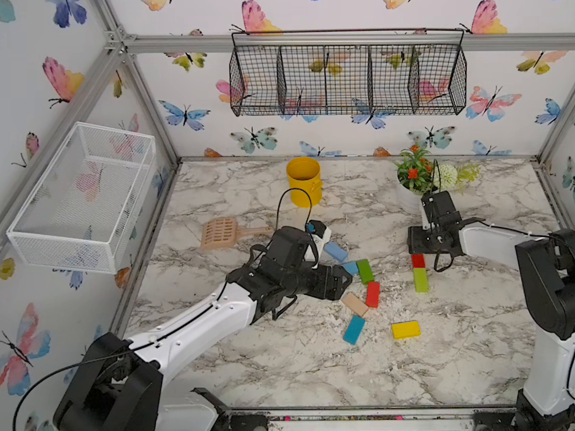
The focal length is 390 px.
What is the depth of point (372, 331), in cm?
89.0
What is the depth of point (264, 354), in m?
0.858
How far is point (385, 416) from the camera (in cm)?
78.4
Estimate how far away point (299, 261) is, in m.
0.683
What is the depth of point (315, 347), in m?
0.868
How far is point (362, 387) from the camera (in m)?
0.816
